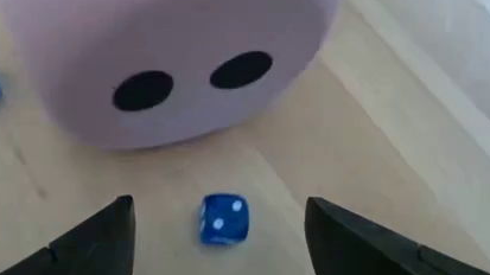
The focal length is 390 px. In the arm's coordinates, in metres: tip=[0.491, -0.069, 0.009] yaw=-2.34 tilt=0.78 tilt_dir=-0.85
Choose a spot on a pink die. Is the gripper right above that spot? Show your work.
Pink die: at (169, 26)
Where the gripper would land: (219, 222)
Gap right in the picture ≈ -0.018 m
Gap up in the picture ≈ 0.027 m
Picture right, in the arm's axes = (cos(yaw), sin(yaw)) = (cos(-2.34), sin(-2.34)) = (-0.696, -0.718)
Picture up, in the arm's axes = (-sin(yaw), cos(yaw)) = (0.718, -0.696)
Move = gap right × picture right + gap up × picture up = -0.018 × (-0.696, -0.718) + 0.027 × (0.718, -0.696) = (0.032, -0.006) m
Goal = tip + move = (0.491, -0.069) + (0.032, -0.006) = (0.523, -0.075) m
Length of the move = √(0.032² + (-0.006)²) = 0.033 m
Lined up (within 0.02 m)? 0.033 ≥ 0.02, so no
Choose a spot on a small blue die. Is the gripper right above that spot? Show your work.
Small blue die: at (223, 213)
Where the gripper would land: (219, 222)
Gap right in the picture ≈ 0.001 m
Gap up in the picture ≈ 0.003 m
Picture right, in the arm's axes = (cos(yaw), sin(yaw)) = (cos(-2.34), sin(-2.34)) = (-0.696, -0.718)
Picture up, in the arm's axes = (-sin(yaw), cos(yaw)) = (0.718, -0.696)
Move = gap right × picture right + gap up × picture up = 0.001 × (-0.696, -0.718) + 0.003 × (0.718, -0.696) = (0.001, -0.003) m
Goal = tip + move = (0.491, -0.069) + (0.001, -0.003) = (0.492, -0.072) m
Length of the move = √(0.001² + (-0.003)²) = 0.003 m
Lined up (within 0.02 m)? 0.003 < 0.02, so yes
